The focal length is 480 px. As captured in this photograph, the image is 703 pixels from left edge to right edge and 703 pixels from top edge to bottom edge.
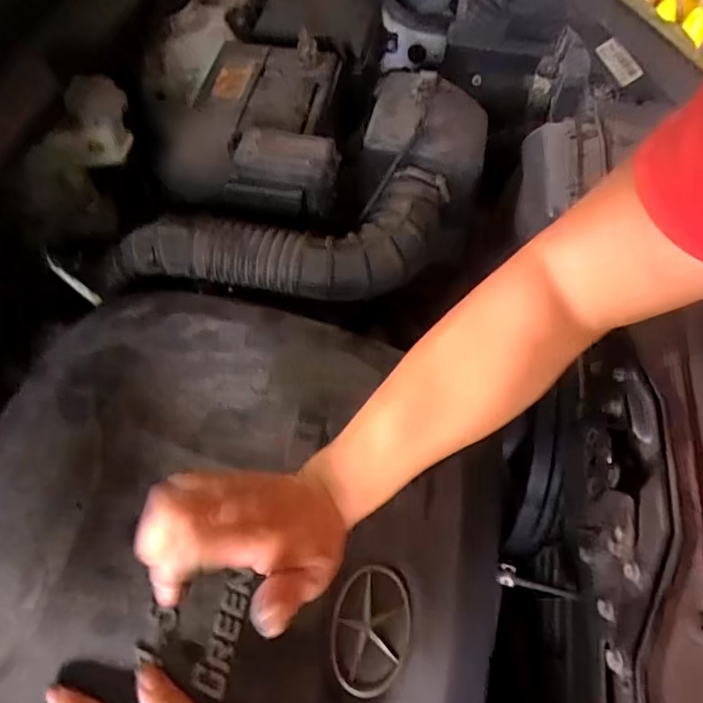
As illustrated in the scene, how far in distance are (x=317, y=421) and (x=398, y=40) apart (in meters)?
0.754

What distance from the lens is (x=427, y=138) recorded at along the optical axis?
55.6 cm

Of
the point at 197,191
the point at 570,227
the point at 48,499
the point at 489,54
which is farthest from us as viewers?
the point at 489,54

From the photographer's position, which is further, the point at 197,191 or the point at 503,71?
the point at 503,71

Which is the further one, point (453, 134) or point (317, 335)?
point (453, 134)

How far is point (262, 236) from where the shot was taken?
0.517m

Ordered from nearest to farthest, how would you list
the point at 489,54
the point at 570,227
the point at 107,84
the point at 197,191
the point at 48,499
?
the point at 570,227 < the point at 48,499 < the point at 107,84 < the point at 197,191 < the point at 489,54

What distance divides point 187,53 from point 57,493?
643 mm

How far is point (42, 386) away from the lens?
45.6 centimetres

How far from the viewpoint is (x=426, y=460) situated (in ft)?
1.105

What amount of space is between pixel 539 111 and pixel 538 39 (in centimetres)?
9.6

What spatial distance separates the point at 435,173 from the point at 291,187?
0.565 feet

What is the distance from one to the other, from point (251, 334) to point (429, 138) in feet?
1.022

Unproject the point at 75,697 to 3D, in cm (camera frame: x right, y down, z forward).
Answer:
(-19.2, 24.1, 33.1)

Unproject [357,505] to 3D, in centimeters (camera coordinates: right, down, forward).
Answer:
(0.4, 10.6, 32.8)

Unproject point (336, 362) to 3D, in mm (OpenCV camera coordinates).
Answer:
(-14, 11, 458)

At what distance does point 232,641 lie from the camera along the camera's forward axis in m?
0.356

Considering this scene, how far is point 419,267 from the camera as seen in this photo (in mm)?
548

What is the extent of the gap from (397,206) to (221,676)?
1.562ft

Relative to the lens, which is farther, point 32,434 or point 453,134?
point 453,134

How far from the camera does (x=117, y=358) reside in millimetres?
463

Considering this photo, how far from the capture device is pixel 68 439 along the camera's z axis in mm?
428

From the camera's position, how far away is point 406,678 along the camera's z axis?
1.205ft
